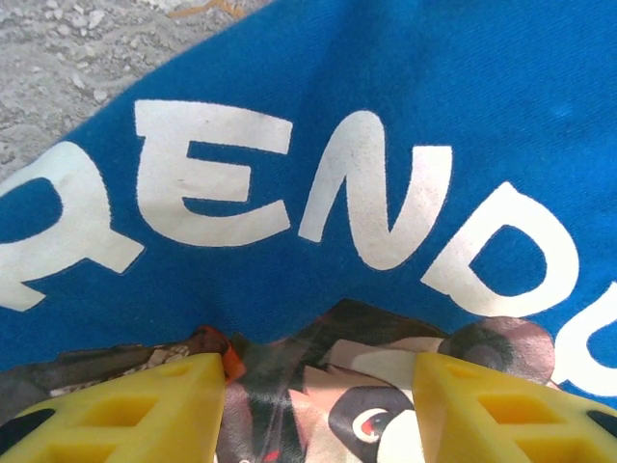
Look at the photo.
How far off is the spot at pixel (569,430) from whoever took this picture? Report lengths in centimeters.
The camera is 5.8 cm from the spot at pixel (569,430).

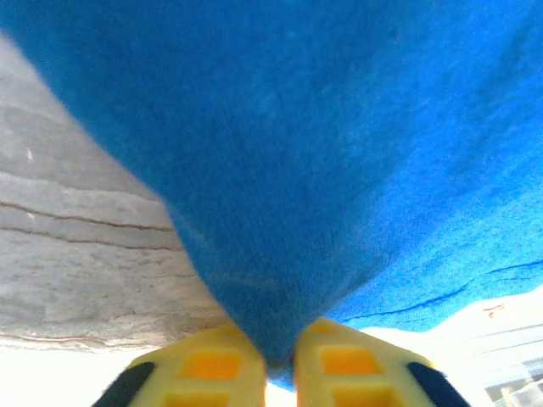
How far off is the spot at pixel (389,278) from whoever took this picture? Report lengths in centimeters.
The camera is 9.2 cm from the spot at pixel (389,278).

